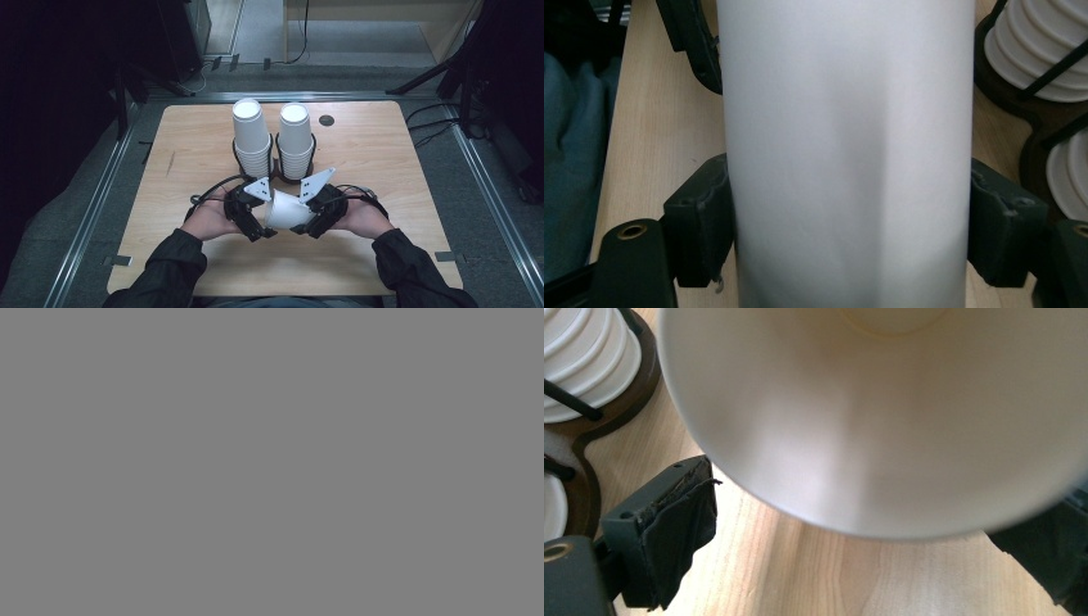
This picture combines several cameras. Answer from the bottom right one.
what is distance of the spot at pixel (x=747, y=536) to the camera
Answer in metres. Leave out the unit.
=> 0.162
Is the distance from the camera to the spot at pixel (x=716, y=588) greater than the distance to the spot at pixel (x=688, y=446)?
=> No
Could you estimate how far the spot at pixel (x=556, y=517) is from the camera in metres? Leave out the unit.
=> 0.138
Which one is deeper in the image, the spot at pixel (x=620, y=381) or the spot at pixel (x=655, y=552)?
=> spot at pixel (x=620, y=381)
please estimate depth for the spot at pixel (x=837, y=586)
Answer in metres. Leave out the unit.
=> 0.157
